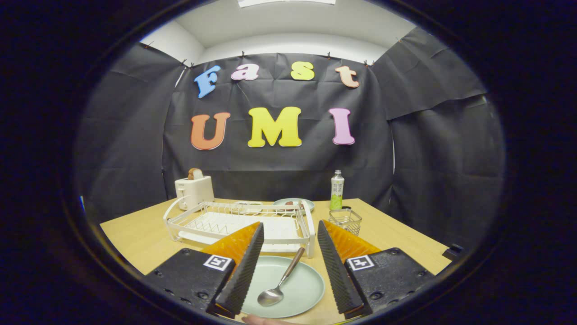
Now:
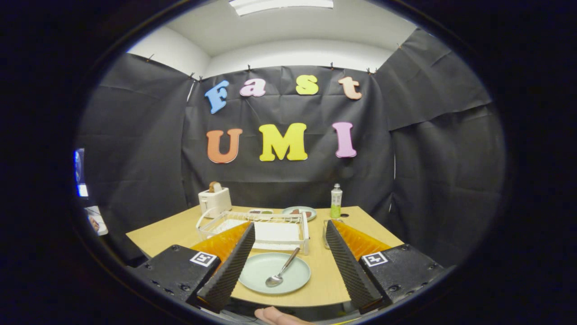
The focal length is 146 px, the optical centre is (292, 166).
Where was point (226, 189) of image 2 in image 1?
[208, 177]
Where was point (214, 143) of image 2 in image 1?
[199, 128]
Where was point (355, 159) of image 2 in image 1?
[353, 147]
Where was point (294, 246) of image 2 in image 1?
[293, 246]
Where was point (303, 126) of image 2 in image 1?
[297, 110]
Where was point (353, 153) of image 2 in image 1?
[351, 141]
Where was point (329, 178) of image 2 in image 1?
[325, 167]
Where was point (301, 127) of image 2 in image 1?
[295, 112]
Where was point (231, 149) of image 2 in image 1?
[217, 134]
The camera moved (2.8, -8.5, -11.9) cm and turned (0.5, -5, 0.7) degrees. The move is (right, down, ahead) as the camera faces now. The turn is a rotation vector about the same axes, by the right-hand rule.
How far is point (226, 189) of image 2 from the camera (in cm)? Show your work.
In image 1: (208, 177)
Lens distortion: too large to triangulate
Depth by eye ≈ 82.4 cm
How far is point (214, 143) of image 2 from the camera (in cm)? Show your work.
In image 1: (199, 128)
Lens distortion: too large to triangulate
Depth by eye ≈ 102.5 cm
